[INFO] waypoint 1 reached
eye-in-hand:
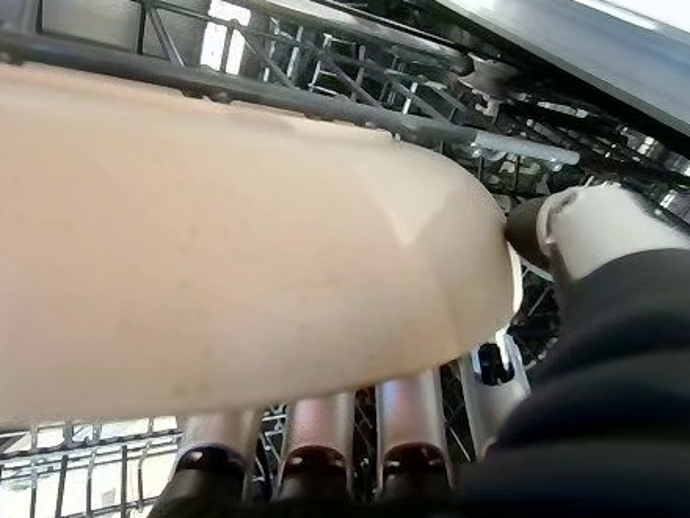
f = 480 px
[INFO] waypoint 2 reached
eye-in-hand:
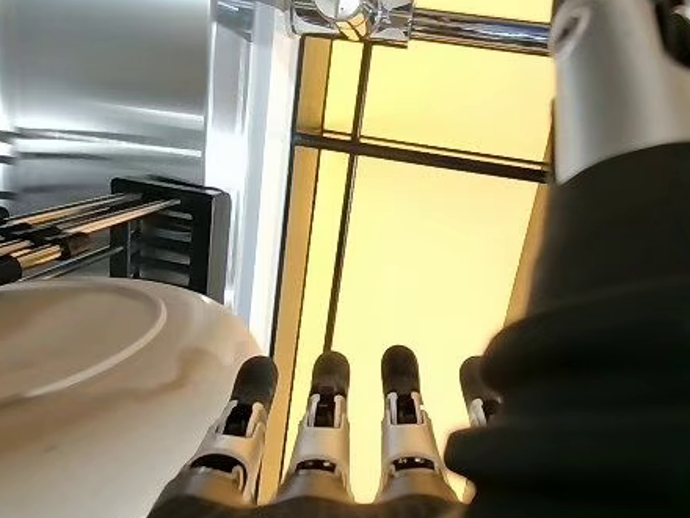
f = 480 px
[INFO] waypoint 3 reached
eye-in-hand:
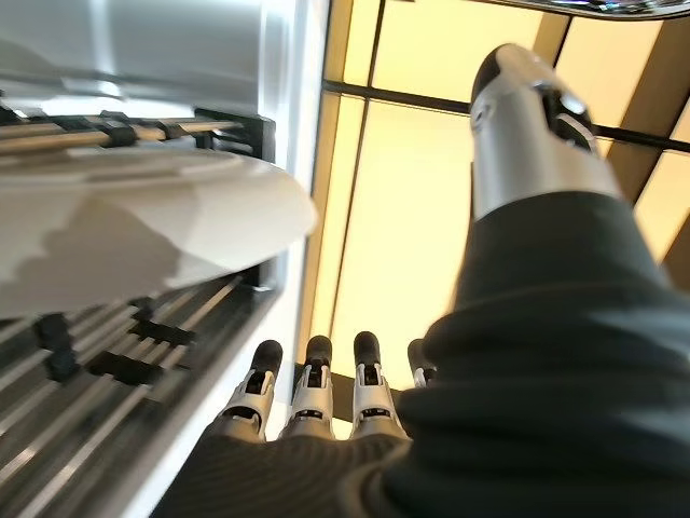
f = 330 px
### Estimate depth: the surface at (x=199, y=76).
about 13.1 inches

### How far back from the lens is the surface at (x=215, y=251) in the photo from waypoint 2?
about 15.5 inches

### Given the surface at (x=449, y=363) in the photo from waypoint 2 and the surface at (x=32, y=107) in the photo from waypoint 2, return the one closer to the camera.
the surface at (x=32, y=107) in the photo from waypoint 2

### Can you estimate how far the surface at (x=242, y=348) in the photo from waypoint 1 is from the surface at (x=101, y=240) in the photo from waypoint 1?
about 1.0 inches

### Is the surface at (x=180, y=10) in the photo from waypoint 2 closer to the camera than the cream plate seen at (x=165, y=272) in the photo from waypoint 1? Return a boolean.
false

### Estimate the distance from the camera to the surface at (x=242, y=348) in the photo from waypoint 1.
about 3.0 inches

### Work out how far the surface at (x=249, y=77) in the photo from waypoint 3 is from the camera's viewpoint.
about 13.2 inches

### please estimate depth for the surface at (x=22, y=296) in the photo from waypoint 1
about 2.6 inches

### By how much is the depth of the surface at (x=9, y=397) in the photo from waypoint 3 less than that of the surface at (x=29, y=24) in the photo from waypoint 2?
6.6 inches

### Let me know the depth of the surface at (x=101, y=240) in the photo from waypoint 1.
about 2.7 inches

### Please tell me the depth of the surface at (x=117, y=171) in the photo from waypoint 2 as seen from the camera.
about 14.8 inches

